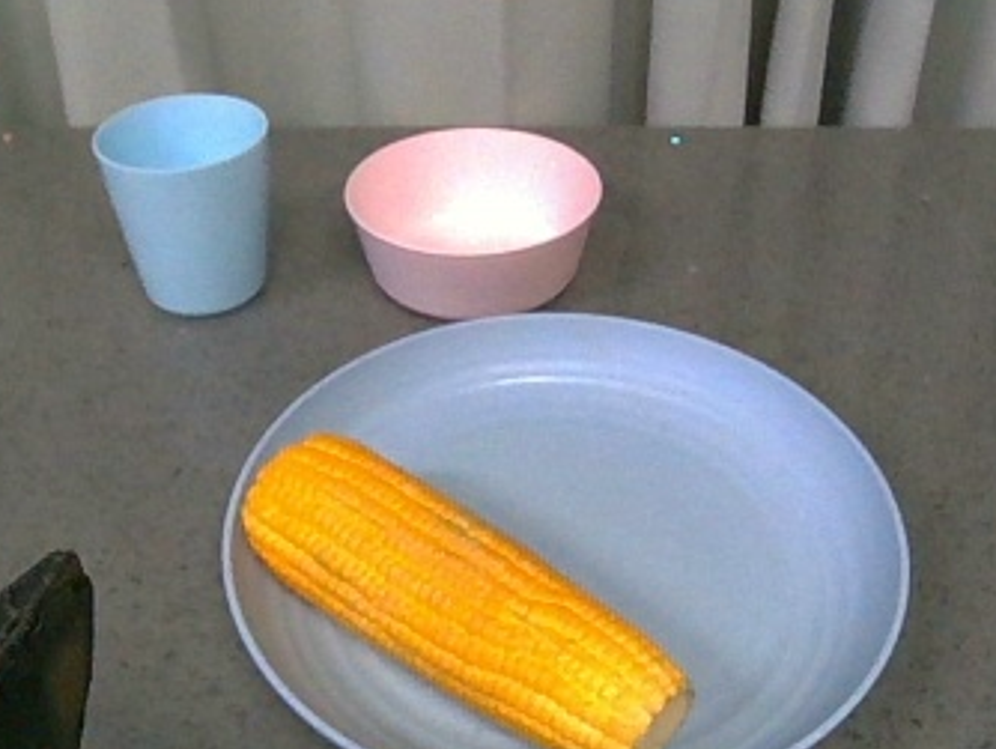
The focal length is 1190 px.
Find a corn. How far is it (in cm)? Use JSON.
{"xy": [466, 607], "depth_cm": 35.4}
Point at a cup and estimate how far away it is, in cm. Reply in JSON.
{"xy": [186, 201], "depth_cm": 51.5}
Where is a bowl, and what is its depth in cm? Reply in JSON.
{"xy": [472, 216], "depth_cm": 61.3}
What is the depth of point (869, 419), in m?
0.493
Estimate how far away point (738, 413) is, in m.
0.465
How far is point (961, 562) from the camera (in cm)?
42.5
